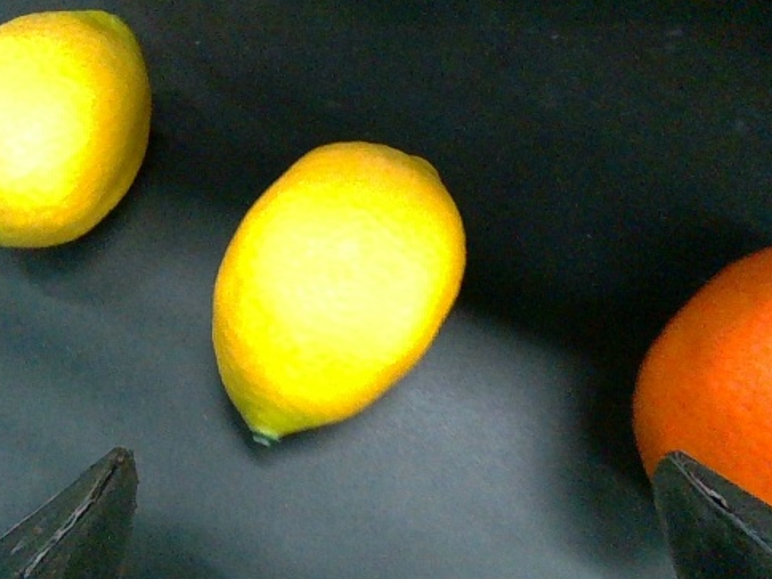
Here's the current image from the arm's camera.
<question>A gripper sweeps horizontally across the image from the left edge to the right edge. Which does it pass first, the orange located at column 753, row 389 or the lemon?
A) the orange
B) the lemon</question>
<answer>B</answer>
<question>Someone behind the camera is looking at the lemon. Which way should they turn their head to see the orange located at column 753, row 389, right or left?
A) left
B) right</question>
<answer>B</answer>
